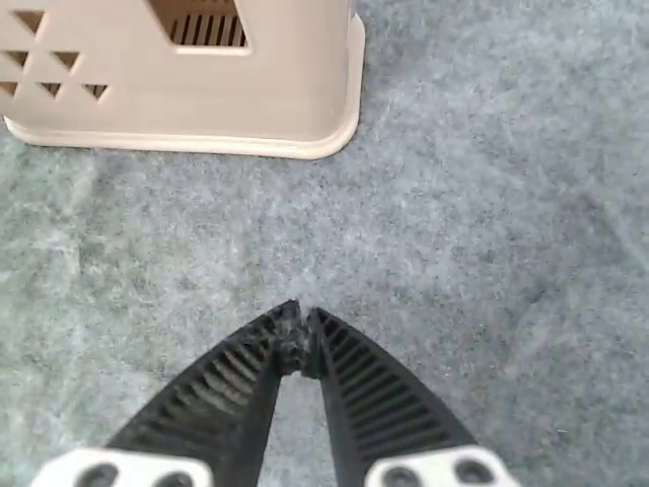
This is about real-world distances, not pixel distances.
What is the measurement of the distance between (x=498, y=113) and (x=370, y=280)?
79mm

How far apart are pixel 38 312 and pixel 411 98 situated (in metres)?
0.160

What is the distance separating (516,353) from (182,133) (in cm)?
14.0

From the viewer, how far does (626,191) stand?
0.518ft

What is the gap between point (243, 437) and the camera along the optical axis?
87 millimetres

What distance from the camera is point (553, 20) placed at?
179 millimetres

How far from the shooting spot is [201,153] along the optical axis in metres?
0.178

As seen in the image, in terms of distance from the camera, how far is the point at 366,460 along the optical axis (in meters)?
0.081

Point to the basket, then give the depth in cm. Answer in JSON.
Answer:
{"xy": [204, 91], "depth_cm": 14.6}

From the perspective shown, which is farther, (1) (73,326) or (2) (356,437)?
(1) (73,326)

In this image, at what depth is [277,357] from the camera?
0.116 metres

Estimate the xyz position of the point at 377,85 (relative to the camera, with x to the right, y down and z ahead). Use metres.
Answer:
(0.022, -0.061, 0.181)

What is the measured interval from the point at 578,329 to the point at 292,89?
0.118m

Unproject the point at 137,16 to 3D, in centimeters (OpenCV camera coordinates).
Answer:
(-4.6, -5.6, 11.5)

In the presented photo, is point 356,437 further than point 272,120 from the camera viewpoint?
No

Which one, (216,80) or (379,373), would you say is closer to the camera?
(379,373)

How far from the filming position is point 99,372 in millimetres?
161

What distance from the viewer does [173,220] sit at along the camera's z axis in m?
0.173
